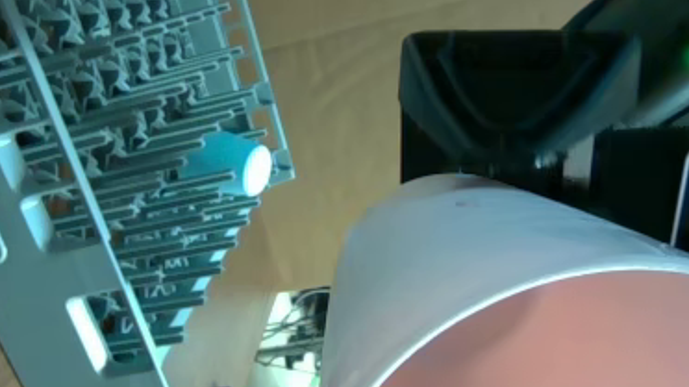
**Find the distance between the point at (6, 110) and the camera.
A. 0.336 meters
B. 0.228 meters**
A

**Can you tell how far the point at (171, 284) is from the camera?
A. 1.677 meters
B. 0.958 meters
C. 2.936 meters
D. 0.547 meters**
D

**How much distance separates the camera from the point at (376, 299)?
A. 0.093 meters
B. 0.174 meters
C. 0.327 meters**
A

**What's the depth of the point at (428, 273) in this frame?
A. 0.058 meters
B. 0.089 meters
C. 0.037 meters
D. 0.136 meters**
B

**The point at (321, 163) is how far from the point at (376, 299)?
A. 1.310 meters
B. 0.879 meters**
B

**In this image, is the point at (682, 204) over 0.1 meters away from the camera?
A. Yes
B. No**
A

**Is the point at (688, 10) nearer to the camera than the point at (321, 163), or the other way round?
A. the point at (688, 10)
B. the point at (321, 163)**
A

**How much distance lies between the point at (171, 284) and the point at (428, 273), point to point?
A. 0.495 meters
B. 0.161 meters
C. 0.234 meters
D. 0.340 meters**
A

